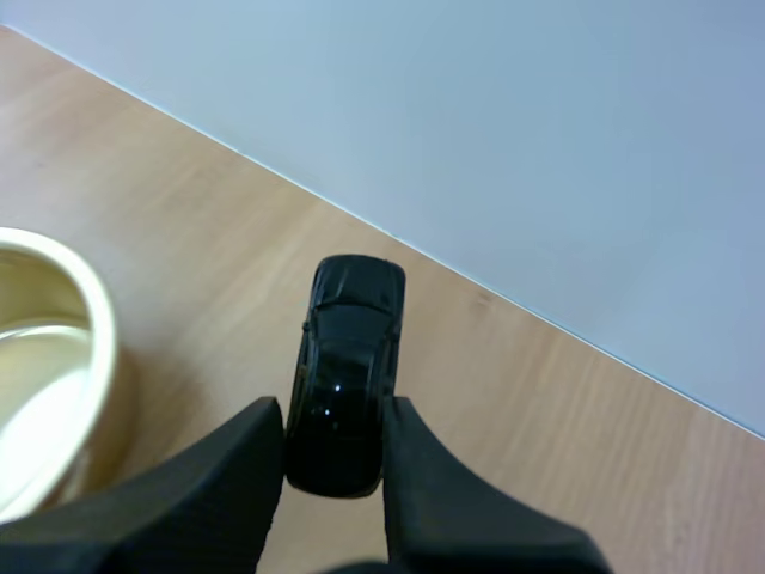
> How much is the width of the small black toy car? Reply in plain English.
The estimated width of the small black toy car is 26mm.
> Determine the length of the small black toy car. Reply in plain English.
The actual length of the small black toy car is close to 66mm.
